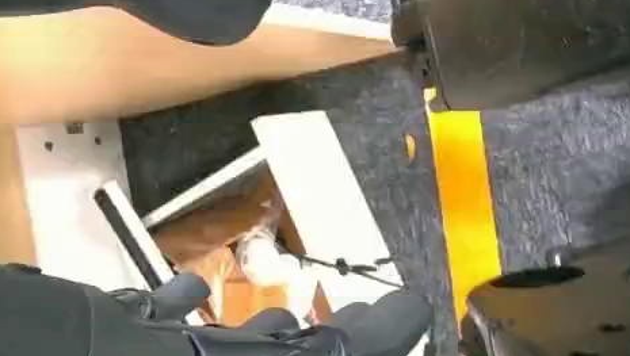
Compare point x=378, y=29 with point x=352, y=171: which one is closer to the camera? Reply in plain English.
Answer:
Point x=378, y=29, it seems.
Please tell me the depth of point x=67, y=209 as seen from the camera. Give it in mm. Reply in plain English.
Answer:
712 millimeters or so.
Does point x=533, y=176 appear deeper in the image than point x=81, y=233?
Answer:
no
